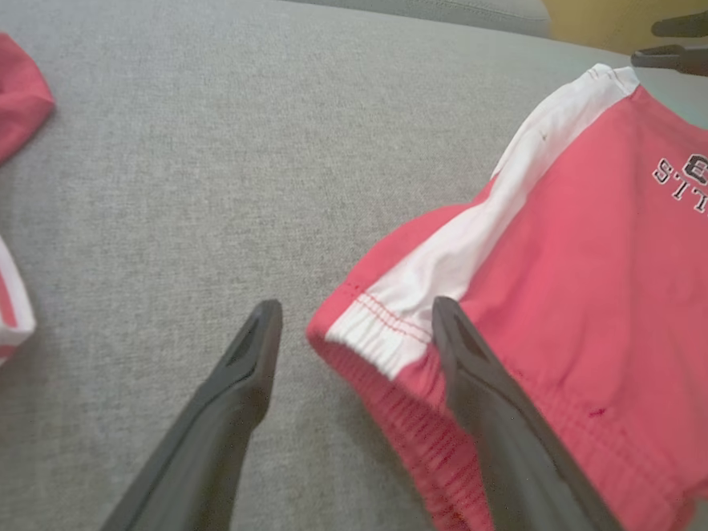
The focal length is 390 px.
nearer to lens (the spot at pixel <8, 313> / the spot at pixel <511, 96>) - the spot at pixel <8, 313>
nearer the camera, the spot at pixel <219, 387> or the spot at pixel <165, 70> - the spot at pixel <219, 387>
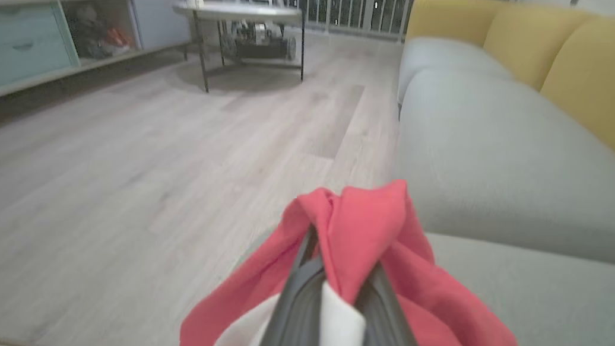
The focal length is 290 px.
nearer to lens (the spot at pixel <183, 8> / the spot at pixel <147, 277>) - the spot at pixel <147, 277>
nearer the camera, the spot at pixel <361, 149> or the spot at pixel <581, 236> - the spot at pixel <581, 236>
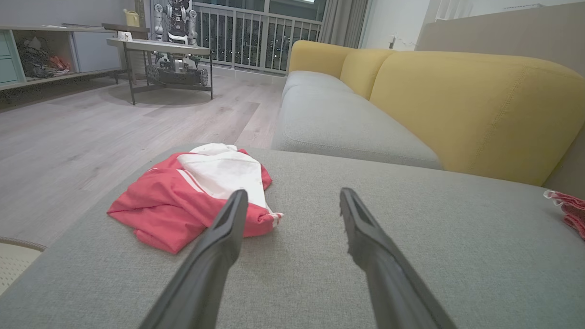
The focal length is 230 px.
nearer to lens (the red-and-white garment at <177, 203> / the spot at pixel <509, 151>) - the red-and-white garment at <177, 203>
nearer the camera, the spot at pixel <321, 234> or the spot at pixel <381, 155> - the spot at pixel <321, 234>
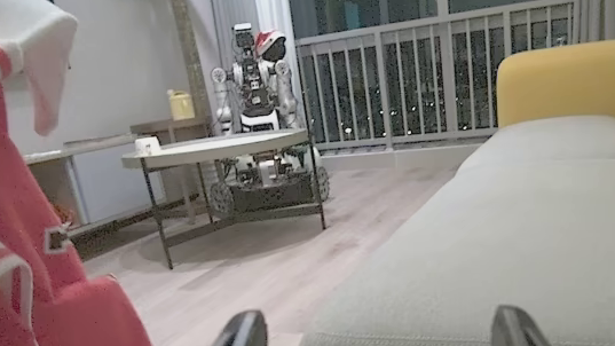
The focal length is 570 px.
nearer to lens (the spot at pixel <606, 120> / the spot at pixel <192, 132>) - the spot at pixel <606, 120>
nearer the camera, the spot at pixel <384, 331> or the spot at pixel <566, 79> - the spot at pixel <384, 331>
